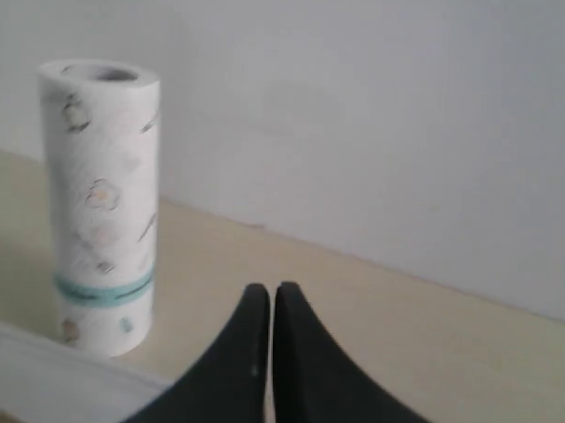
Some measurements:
farther from lens, the surface at (x=65, y=322) or the surface at (x=535, y=288) - the surface at (x=535, y=288)
the surface at (x=301, y=405) vs the surface at (x=30, y=190) nearer - the surface at (x=301, y=405)
measured distance the surface at (x=30, y=190) to the surface at (x=26, y=393) - 39.2 centimeters
the surface at (x=306, y=127) camera range - 56.5 centimeters
camera distance difference the surface at (x=485, y=366) vs the surface at (x=26, y=393) - 10.9 centimeters
true distance the surface at (x=535, y=288) to the surface at (x=306, y=127) - 32.8 centimeters
